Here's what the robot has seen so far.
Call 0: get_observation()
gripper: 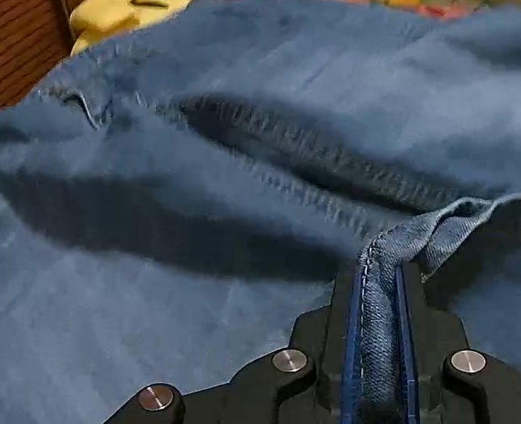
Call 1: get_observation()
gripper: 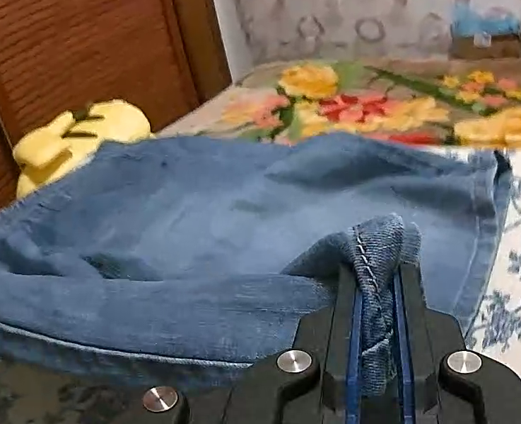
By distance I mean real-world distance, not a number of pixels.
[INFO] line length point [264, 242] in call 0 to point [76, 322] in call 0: 9.4 cm
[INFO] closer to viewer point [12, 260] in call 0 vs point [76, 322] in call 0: point [76, 322] in call 0
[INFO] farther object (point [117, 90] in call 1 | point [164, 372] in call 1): point [117, 90] in call 1
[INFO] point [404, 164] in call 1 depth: 28.6 cm
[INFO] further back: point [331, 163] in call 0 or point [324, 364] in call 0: point [331, 163] in call 0
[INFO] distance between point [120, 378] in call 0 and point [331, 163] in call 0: 12.8 cm
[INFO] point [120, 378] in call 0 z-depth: 15.5 cm
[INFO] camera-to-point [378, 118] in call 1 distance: 104.0 cm
